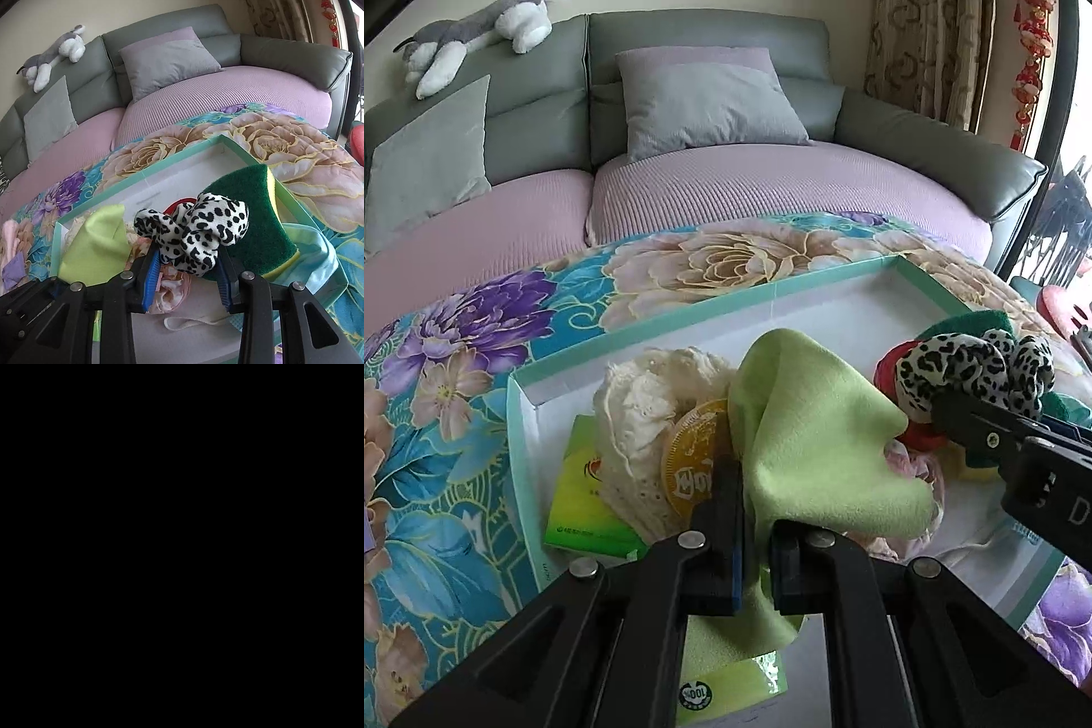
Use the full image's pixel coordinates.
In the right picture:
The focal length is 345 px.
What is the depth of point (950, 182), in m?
0.59
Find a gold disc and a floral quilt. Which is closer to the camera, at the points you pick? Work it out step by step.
Gold disc: pixel (693, 459), depth: about 10.8 cm
Floral quilt: pixel (460, 357), depth: about 19.5 cm
Depths: 10.8 < 19.5
Closer: gold disc
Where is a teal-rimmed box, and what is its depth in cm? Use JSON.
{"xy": [650, 331], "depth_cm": 18.7}
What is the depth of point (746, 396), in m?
0.11
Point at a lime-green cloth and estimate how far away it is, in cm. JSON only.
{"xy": [818, 437], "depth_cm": 9.7}
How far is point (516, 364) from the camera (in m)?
0.19
